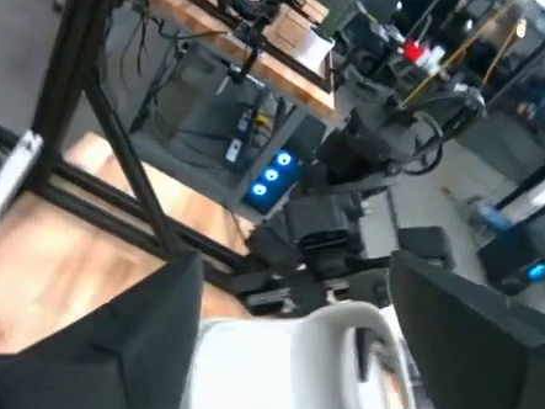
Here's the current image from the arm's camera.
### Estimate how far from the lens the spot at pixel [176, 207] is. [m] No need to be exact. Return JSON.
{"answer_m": 0.73}

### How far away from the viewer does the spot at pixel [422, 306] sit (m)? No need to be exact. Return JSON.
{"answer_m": 0.09}

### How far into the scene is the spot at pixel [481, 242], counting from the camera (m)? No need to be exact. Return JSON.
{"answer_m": 4.00}

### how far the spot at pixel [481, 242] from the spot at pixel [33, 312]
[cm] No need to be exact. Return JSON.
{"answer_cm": 426}

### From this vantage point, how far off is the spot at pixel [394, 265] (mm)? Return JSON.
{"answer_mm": 107}

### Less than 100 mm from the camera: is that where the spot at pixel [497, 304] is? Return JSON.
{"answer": true}

